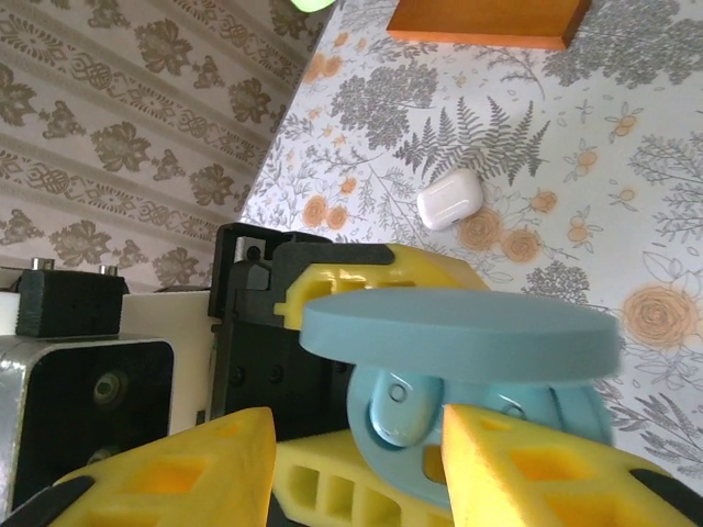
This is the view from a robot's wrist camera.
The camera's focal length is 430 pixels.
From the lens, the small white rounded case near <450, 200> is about 37.9 centimetres away.
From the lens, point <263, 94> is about 66.4 centimetres away.
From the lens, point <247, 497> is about 7.1 centimetres away.
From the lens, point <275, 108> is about 68.4 centimetres away.
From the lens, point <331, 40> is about 58.5 centimetres away.
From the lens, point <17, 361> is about 8.6 centimetres away.
